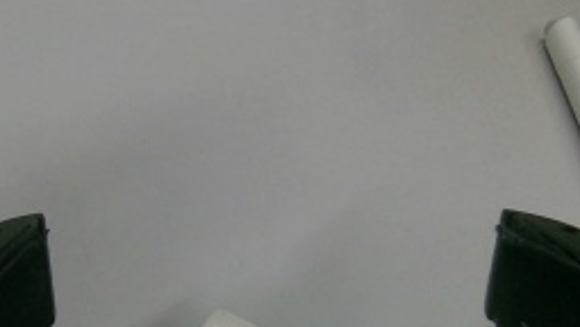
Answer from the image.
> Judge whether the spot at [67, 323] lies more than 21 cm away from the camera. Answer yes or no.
No
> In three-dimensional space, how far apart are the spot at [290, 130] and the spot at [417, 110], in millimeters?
Estimated: 51 mm.
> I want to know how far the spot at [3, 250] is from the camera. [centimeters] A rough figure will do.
7 cm.
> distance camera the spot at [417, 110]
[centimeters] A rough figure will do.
Approximately 20 cm.
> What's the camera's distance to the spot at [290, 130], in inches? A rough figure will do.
7 in or so.
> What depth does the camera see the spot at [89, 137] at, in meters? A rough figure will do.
Estimated at 0.16 m.
